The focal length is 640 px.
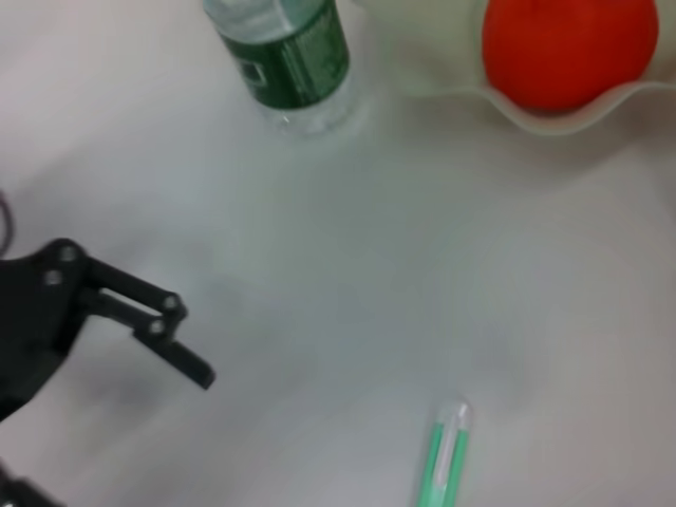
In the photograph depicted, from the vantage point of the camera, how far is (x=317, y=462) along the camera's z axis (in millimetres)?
295

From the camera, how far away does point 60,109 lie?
0.412 metres

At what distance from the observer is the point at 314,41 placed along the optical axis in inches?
11.95

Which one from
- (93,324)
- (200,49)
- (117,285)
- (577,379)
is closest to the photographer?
(117,285)

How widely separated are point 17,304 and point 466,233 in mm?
203

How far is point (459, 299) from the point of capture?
12.25 inches

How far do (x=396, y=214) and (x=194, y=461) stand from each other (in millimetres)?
157

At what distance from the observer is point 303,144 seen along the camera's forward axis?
365 mm

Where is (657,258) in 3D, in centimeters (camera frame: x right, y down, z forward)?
(14.5, 0.2, 30.1)

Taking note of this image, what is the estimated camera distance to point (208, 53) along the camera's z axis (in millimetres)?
406

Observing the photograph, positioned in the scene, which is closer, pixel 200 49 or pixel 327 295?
pixel 327 295

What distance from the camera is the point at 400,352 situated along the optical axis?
0.307m

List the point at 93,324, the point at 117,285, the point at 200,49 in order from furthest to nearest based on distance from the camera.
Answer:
1. the point at 200,49
2. the point at 93,324
3. the point at 117,285

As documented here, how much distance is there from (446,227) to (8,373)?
0.206 m

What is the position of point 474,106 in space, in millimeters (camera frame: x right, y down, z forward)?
(71, -82, 352)

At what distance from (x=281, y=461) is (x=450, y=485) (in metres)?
0.078

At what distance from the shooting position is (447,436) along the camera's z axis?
280 mm

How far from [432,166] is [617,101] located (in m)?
0.095

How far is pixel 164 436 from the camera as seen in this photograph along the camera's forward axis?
314mm

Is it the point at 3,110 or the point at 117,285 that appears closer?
the point at 117,285

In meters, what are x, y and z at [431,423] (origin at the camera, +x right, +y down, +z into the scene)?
(0.039, 0.076, 0.291)

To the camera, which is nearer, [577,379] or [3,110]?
[577,379]
